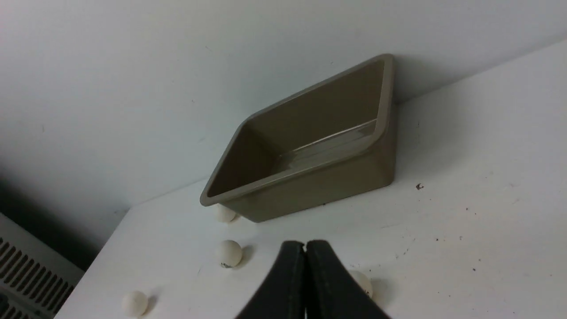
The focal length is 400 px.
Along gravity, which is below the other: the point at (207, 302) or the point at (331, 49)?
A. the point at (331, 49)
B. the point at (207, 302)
B
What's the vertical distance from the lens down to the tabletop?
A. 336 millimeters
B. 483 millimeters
A
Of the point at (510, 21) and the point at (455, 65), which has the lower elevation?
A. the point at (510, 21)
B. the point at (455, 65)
B
